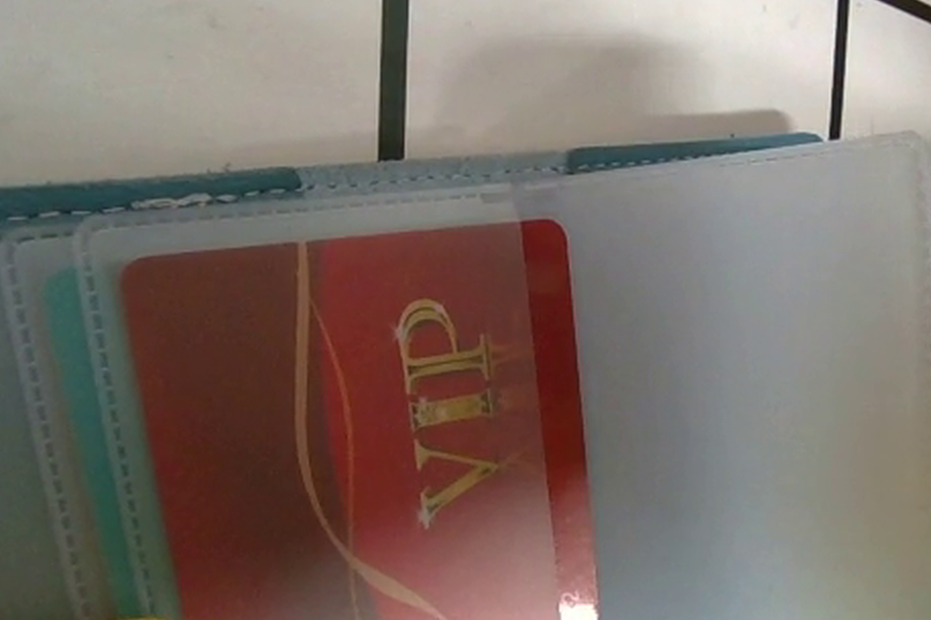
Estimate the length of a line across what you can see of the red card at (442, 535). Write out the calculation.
Actual span ≈ 5.2 cm
Edge pixels: (174, 564), (591, 520)
Span in the image = √((591 - 174)² + (564 - 520)²) = 419 px
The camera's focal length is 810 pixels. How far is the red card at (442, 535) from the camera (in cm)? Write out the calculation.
Depth = focal length × actual span / span in the image = 810 × 5.2 / 419 = 10.1 cm
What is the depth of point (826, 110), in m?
0.17
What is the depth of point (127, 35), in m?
0.09
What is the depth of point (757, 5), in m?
0.15
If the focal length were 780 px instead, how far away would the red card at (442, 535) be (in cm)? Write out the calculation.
Depth = focal length × actual span / span in the image = 780 × 5.2 / 419 = 9.7 cm
